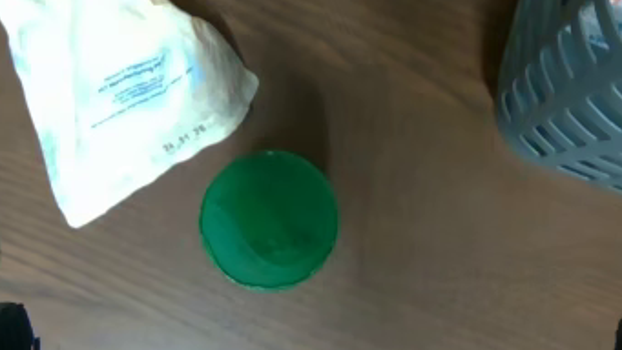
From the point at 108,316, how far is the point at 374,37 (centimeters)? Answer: I get 23.5 cm.
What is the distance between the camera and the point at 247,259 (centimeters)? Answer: I'd estimate 27.4 cm.
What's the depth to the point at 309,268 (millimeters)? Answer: 277 mm.
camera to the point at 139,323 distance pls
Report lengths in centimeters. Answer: Maybe 34.6 cm.
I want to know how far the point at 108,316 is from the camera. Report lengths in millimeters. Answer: Around 345 mm.
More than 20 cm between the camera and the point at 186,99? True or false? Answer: true
